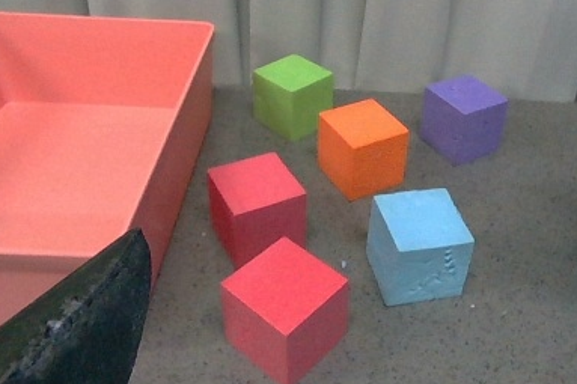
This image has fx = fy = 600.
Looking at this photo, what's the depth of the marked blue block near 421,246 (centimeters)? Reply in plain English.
Roughly 42.2 cm.
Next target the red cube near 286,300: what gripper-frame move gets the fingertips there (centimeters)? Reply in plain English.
Estimate: 4.4 cm to the left, 20.6 cm down and 19.7 cm forward.
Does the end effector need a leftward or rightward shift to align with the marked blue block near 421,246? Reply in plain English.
Pretty sure it's right.
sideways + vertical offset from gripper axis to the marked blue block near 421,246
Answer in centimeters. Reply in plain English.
The alignment correction needed for the marked blue block near 421,246 in the gripper's own frame is 4.6 cm to the right and 20.7 cm down.
